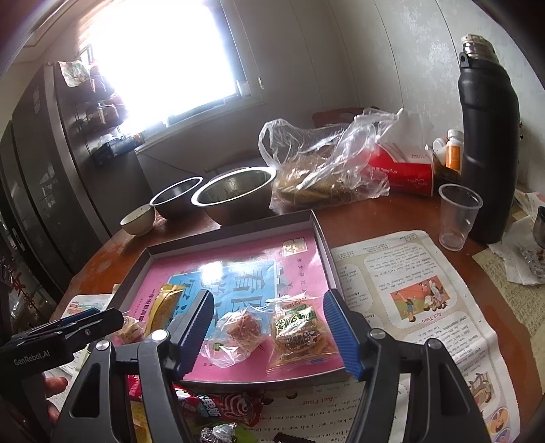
From the viewpoint of this photo, the red tissue box at pixel column 405, row 168 is 12 inches away.
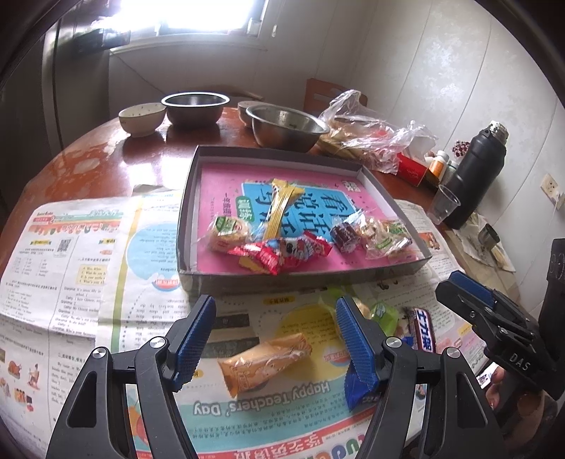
From the viewpoint of this photo, the spot at pixel column 166, row 166 is 12 inches away.
